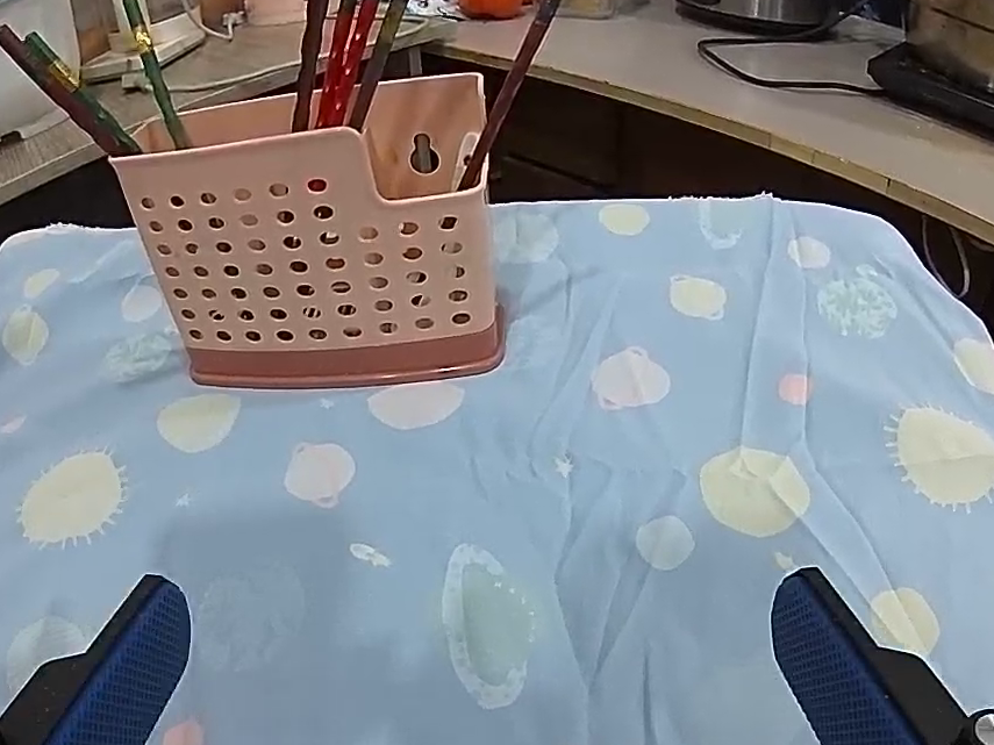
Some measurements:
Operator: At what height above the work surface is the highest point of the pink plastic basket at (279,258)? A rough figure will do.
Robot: Its top is 13 centimetres up.
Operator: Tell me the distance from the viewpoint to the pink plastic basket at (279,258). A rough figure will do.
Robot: It's roughly 34 centimetres from the lens.
